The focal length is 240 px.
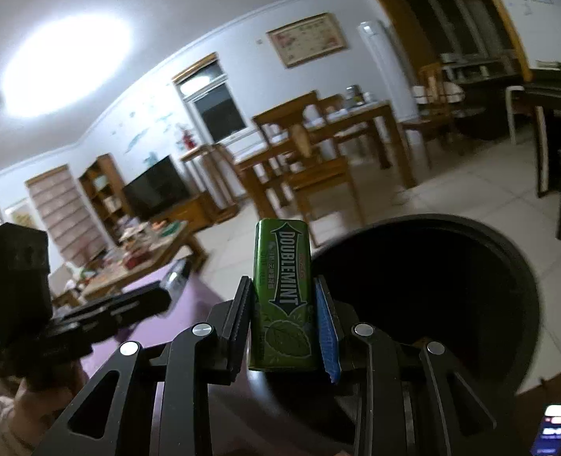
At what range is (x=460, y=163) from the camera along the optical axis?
187.8cm

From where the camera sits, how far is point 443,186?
1.70 m

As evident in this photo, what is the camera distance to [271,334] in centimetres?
11.1

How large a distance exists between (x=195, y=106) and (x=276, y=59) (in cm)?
147.8

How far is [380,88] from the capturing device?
3.01 metres

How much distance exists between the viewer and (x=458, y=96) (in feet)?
5.66

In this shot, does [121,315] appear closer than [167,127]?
Yes

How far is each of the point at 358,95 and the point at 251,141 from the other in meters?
1.90

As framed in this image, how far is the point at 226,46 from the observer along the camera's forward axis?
2.90 meters

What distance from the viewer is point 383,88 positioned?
3.01m

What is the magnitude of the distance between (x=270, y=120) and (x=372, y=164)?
1.93 m

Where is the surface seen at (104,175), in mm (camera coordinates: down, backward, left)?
(-953, -3465, 3159)

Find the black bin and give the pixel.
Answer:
(434, 278)

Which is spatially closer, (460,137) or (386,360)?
(386,360)

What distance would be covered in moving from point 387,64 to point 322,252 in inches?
136.09

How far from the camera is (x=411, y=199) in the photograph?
1773mm

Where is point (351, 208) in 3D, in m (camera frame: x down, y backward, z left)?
(-0.171, -2.105, -0.637)

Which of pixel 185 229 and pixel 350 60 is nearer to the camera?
pixel 185 229
